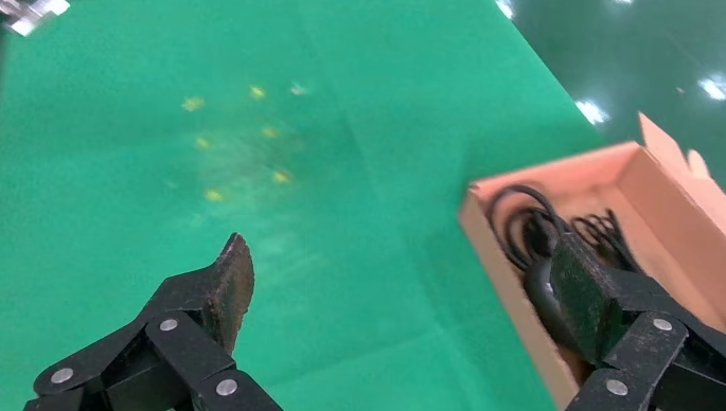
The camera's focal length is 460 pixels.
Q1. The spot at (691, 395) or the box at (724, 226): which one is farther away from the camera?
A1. the box at (724, 226)

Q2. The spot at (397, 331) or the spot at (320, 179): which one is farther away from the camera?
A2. the spot at (320, 179)

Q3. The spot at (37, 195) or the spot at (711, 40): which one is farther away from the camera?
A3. the spot at (711, 40)

